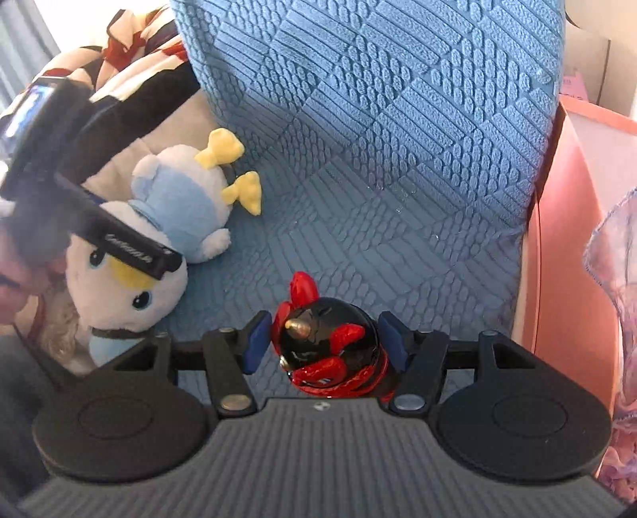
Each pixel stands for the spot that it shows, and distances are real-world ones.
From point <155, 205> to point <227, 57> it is 6.2 inches.
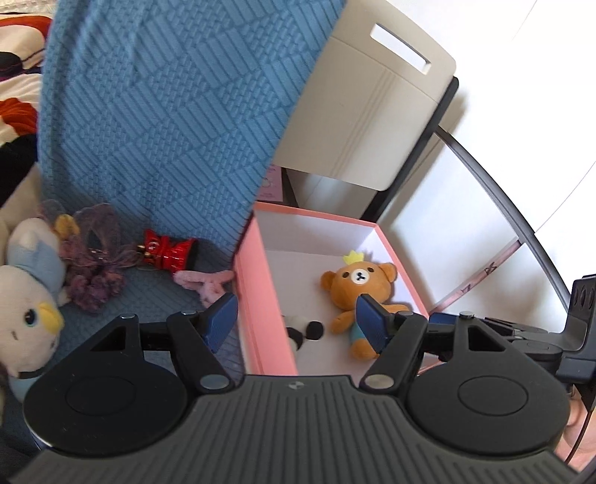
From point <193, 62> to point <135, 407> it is 14.2 inches.
